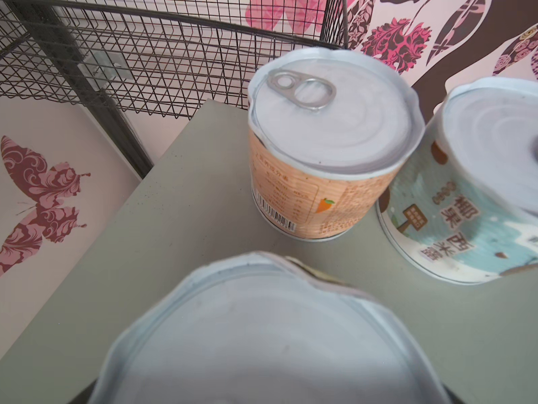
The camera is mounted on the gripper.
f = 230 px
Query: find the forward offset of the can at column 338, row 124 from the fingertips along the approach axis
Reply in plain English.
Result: Something like 33 millimetres.
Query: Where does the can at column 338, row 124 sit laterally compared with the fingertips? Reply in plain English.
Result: About 32 millimetres right, I think.
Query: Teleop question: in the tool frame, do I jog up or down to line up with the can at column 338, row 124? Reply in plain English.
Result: Go up.
